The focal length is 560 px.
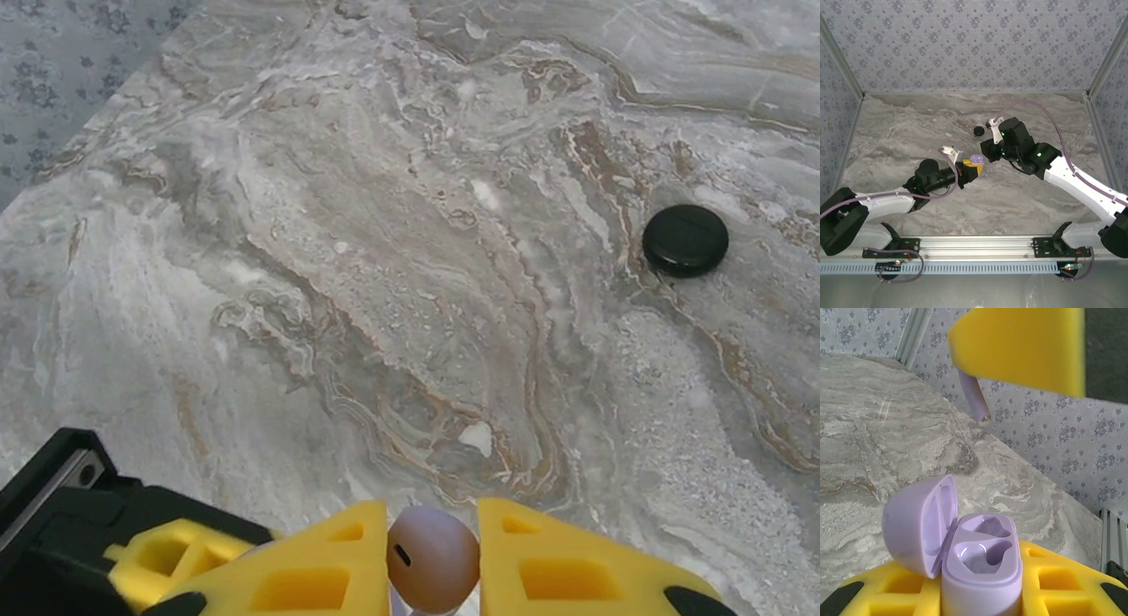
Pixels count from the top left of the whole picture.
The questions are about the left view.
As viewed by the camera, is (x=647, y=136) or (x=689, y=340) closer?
(x=689, y=340)

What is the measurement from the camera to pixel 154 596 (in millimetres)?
131

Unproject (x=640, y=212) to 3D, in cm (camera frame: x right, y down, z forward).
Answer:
(15.5, -6.4, 37.1)

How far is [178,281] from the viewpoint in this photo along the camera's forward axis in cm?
45.5

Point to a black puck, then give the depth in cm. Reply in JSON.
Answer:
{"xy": [686, 240], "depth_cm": 33.4}

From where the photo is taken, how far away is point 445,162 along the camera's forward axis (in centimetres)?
43.6

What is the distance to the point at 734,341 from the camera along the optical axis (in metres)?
0.32

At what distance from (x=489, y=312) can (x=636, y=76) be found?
0.22 meters

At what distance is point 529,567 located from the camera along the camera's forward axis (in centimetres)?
6.8

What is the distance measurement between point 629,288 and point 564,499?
137 mm

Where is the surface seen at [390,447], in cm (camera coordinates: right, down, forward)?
(-1.1, 8.6, 34.5)

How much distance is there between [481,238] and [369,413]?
14.4 cm

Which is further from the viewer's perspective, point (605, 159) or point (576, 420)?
point (605, 159)

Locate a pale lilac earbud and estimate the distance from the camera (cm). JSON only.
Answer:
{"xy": [433, 557], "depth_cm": 8.2}

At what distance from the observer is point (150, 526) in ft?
0.47

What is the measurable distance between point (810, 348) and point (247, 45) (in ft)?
1.83

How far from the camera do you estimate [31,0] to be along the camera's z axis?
562 millimetres

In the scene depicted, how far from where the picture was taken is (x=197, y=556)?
5.51 inches
